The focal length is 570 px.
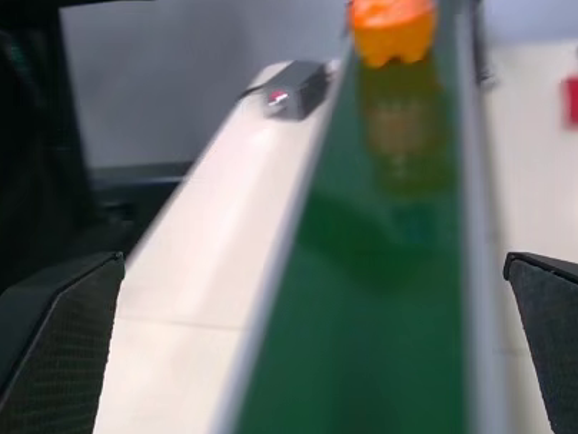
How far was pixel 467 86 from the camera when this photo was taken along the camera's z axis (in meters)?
0.374

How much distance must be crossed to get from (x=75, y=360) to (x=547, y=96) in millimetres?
487

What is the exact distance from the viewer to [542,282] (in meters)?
0.092

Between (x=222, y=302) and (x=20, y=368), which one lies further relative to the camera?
(x=222, y=302)

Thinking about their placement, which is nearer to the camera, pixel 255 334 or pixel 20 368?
pixel 20 368

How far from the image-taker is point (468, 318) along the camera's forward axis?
210mm

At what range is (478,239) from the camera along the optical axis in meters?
0.245

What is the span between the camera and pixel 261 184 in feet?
1.571

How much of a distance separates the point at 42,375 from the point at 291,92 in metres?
0.497

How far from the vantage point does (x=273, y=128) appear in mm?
561

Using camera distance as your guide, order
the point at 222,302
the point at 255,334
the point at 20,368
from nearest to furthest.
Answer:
the point at 20,368 → the point at 255,334 → the point at 222,302

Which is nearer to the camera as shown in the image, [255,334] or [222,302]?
[255,334]

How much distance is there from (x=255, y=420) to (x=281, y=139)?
1.224 ft

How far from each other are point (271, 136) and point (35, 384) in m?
0.494

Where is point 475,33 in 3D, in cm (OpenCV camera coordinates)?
(15.1, -14.9, 46.5)

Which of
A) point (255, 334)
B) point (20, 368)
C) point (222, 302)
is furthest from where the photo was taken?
point (222, 302)

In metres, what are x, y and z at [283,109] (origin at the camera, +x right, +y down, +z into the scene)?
(-0.006, -0.106, 0.561)

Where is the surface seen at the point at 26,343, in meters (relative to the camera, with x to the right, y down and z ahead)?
(-0.031, 0.015, 0.064)

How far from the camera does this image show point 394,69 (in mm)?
422

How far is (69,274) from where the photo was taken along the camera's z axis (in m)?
0.082

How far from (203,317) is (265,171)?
17.4cm

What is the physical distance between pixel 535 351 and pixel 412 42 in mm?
366

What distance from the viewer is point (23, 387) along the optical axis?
0.201ft
